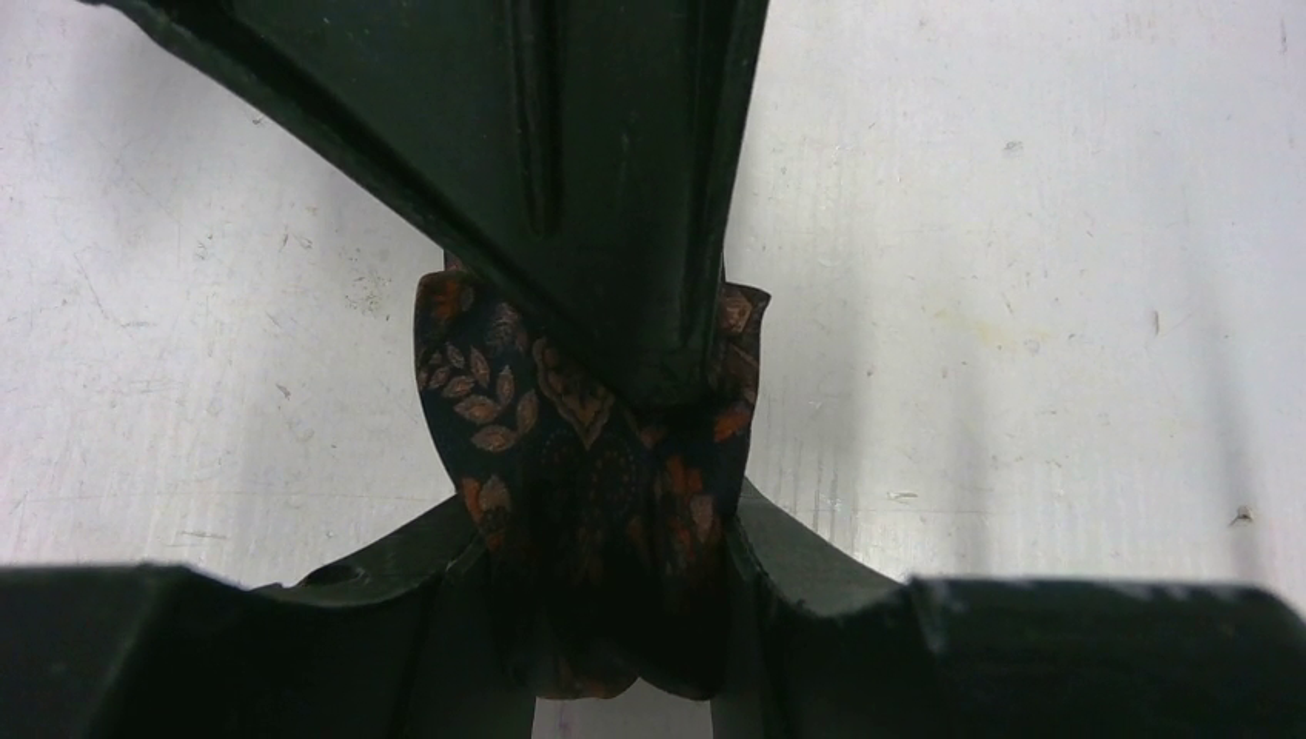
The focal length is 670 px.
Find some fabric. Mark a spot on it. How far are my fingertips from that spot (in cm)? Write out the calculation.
Where the fingertips would meet: at (626, 453), depth ≈ 14.9 cm
Fabric: at (596, 484), depth ≈ 9.9 cm
Forward = object depth − fingertip depth = 9.9 − 14.9 = -5.0 cm
Right of the fingertips ≈ -0.3 cm
Down from the fingertips ≈ -0.1 cm
Total distance = √(forward² + right² + down²) = √((-5.0)² + (-0.3)² + (-0.1)²) = 5.0 cm
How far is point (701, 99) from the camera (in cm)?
7.4
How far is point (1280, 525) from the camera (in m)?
0.159
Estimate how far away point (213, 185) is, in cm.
16.5
